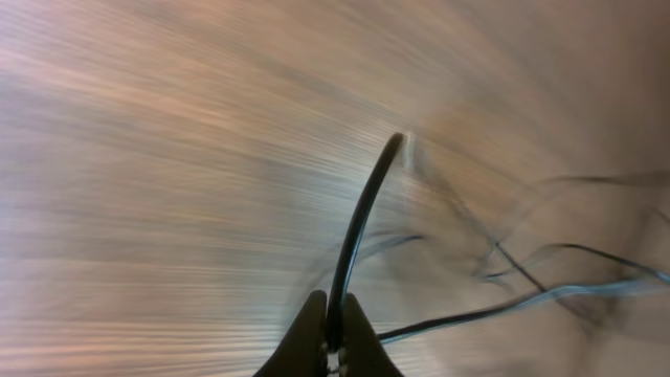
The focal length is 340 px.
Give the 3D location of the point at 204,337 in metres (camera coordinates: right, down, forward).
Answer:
(-0.092, 0.103, 0.236)

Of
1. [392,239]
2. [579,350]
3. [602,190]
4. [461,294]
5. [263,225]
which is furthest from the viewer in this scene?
[579,350]

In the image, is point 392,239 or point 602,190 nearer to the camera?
point 392,239

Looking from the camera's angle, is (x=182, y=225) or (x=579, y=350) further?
(x=579, y=350)

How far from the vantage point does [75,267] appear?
0.605 ft

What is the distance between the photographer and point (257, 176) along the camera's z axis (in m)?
0.222

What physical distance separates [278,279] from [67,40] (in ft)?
0.611

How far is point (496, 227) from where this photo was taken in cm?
38.1

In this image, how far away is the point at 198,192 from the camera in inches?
8.11

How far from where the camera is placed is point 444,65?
275 mm

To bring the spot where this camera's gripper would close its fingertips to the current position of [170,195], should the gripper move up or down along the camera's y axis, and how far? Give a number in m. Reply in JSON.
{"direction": "up", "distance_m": 0.030}

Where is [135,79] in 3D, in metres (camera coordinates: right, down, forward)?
(-0.103, -0.057, 0.174)

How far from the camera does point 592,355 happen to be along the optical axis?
2.277ft

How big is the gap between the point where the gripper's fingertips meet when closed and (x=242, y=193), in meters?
0.142

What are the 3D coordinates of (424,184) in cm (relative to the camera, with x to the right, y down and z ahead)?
(7.9, -0.4, 30.2)

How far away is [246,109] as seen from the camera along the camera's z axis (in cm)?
20.6

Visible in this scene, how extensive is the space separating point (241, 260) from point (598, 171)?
0.496 meters

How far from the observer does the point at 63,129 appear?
165 mm

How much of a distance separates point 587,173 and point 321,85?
422mm

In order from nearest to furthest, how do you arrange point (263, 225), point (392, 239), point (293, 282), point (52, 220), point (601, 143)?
point (52, 220), point (263, 225), point (293, 282), point (392, 239), point (601, 143)

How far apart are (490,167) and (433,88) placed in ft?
0.385

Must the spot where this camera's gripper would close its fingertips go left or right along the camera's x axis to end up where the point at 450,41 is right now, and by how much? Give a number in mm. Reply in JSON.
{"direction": "right", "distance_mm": 93}

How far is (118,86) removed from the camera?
171 mm

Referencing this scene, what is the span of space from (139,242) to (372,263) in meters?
0.180

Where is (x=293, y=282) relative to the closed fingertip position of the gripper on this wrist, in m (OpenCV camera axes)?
(-0.032, 0.037, 0.166)

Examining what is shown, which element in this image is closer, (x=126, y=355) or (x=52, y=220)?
(x=52, y=220)

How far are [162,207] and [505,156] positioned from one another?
0.319m
